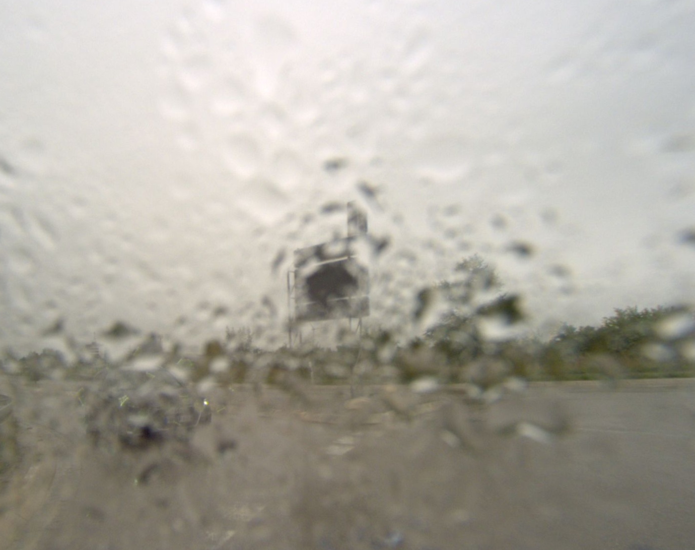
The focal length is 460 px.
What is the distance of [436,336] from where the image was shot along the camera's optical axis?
88.8 ft

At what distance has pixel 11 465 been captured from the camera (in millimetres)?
5507

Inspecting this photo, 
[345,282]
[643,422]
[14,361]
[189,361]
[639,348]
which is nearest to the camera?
[643,422]

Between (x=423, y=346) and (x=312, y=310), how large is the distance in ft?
60.1

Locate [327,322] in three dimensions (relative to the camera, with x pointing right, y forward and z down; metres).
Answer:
(-0.64, 12.85, 1.30)

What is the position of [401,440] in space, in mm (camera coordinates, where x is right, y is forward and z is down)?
(898, 8280, 2929)

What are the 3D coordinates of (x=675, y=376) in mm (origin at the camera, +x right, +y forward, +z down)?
(11151, 19207, 3812)

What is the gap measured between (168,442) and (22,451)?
8.78 feet

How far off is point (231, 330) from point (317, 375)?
9851 millimetres

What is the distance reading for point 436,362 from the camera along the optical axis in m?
28.6

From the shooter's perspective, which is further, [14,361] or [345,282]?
[14,361]

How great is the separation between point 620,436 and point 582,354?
21.0 metres

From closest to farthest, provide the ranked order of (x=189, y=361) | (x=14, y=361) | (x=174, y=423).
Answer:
(x=174, y=423) → (x=189, y=361) → (x=14, y=361)

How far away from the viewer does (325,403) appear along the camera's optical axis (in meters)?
12.4

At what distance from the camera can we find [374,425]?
30.8 feet

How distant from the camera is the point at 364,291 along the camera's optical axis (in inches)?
484

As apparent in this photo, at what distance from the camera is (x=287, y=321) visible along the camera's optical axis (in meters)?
12.8

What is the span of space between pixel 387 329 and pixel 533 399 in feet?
59.5

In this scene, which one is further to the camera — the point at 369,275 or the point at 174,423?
the point at 369,275

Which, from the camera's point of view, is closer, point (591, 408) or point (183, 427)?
point (183, 427)

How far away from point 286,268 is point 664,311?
27713 millimetres

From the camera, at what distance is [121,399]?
7926 millimetres

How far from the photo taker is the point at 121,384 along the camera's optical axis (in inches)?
386
